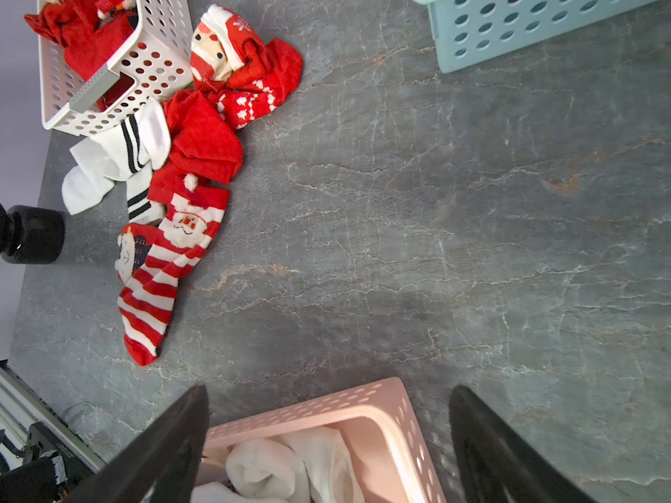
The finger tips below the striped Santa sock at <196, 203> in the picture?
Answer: Yep
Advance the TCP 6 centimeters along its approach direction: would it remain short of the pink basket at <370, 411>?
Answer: Nope
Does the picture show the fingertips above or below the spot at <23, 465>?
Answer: Above
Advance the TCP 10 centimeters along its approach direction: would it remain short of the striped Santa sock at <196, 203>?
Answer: Yep
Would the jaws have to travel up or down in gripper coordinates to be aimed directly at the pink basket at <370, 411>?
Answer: Down
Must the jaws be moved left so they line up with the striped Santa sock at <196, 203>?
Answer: Yep
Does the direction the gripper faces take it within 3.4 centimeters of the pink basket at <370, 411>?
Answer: Nope
